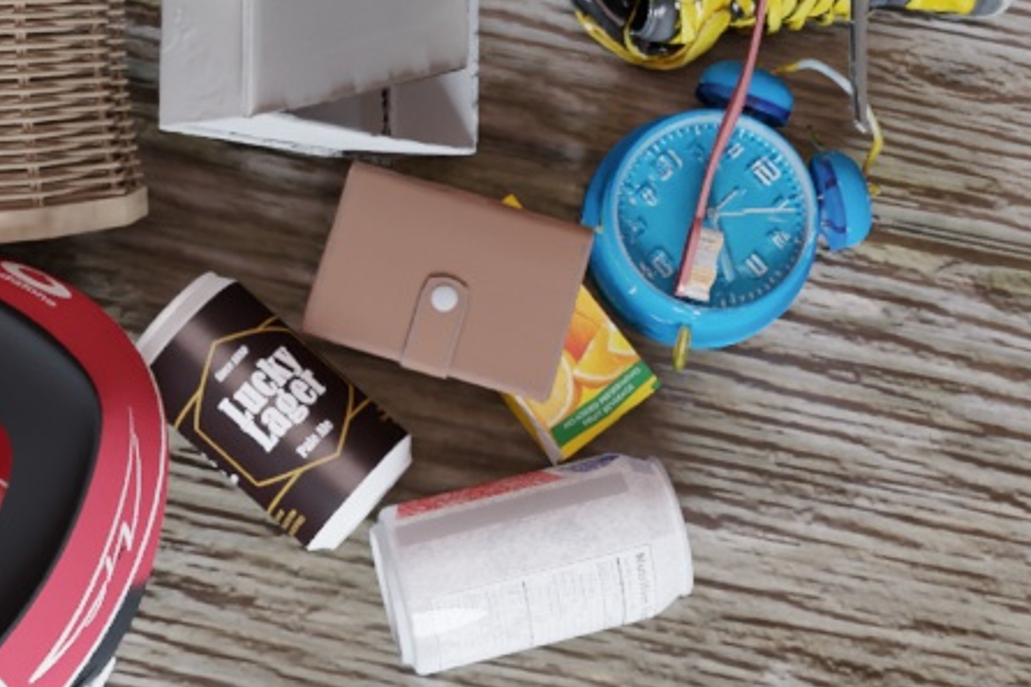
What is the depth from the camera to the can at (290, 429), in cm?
98.6
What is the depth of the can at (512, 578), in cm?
97.9
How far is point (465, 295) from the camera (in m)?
0.985
